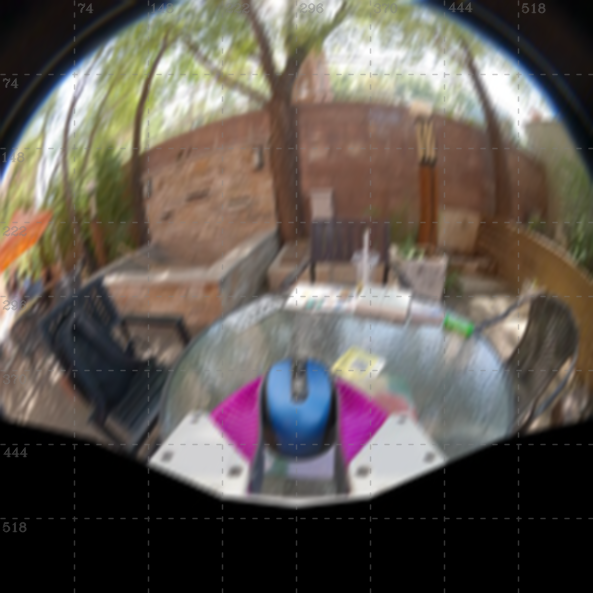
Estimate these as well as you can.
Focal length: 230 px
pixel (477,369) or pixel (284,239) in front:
Pixel (477,369)
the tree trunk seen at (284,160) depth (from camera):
9.3 feet
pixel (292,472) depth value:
0.9 feet
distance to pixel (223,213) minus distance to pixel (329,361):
9.6 feet
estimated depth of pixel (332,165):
9.9 feet
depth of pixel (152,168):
10.9 feet
